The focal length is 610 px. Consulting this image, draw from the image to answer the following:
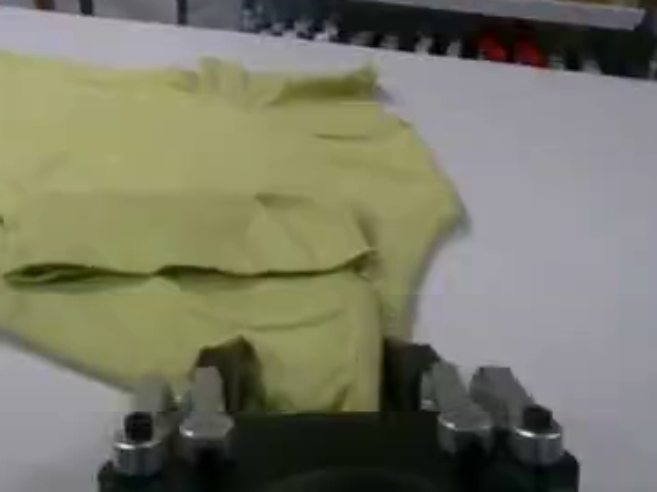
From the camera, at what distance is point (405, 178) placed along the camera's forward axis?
1.187 feet

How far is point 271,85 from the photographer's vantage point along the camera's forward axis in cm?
46.8

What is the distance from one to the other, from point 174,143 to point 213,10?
1.123 m

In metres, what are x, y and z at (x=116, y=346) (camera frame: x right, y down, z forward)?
(-0.082, 0.039, 0.231)

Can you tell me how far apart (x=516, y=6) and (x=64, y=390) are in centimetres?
119.5

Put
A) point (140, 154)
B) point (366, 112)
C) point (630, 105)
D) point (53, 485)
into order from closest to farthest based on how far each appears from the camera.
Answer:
point (53, 485), point (140, 154), point (366, 112), point (630, 105)

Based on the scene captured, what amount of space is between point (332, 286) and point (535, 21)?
4.266 ft

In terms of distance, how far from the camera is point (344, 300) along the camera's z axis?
261mm

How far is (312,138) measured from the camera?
40.5cm

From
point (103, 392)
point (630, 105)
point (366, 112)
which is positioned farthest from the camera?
point (630, 105)

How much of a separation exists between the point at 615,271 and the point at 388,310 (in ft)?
0.401

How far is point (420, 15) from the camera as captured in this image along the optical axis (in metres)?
1.456

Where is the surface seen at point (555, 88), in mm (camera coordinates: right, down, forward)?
(195, -135, 525)

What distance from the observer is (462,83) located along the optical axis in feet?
1.717

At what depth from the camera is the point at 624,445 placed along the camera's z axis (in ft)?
0.697

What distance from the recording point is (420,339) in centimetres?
25.0

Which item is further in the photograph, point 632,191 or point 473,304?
point 632,191

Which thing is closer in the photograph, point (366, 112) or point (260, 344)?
point (260, 344)

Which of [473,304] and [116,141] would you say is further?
[116,141]

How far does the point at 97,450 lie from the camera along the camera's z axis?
0.195 metres

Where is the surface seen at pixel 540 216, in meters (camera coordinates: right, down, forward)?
(0.118, -0.016, 0.341)

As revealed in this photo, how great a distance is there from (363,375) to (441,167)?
0.639 ft

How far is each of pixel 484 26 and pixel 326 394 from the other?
1.368 metres
